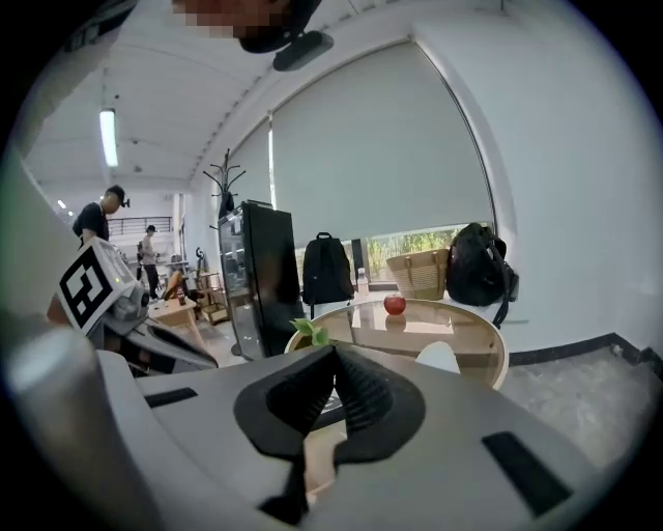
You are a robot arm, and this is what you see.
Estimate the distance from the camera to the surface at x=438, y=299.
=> 77.5 cm
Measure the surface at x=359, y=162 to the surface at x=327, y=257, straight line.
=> 75.9 cm
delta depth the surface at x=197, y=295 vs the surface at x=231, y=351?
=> 106.9 cm
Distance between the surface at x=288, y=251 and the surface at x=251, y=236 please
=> 31.6 cm
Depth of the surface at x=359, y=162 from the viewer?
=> 103.8 cm
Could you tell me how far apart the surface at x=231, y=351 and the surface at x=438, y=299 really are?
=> 165.4 cm
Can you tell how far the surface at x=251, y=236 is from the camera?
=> 84.6 cm
